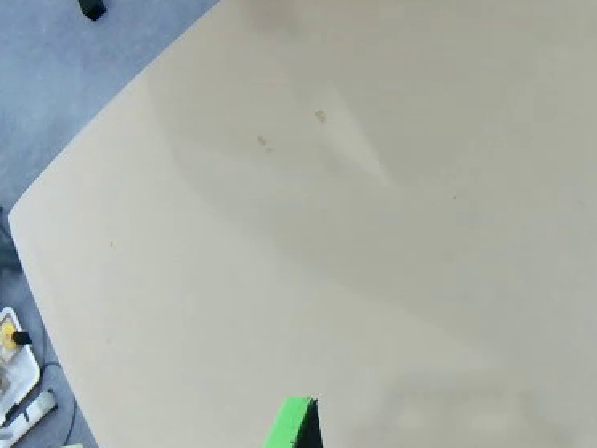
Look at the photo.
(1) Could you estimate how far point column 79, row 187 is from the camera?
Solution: 59.9 centimeters
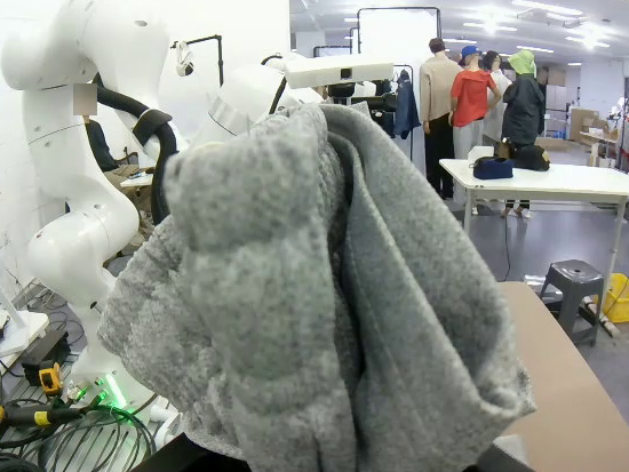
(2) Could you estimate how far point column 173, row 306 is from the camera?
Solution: 7.9 centimeters
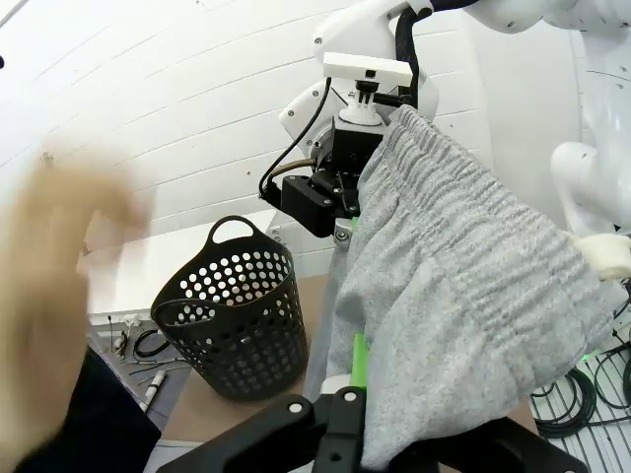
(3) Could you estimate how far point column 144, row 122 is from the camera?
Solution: 171.6 centimeters
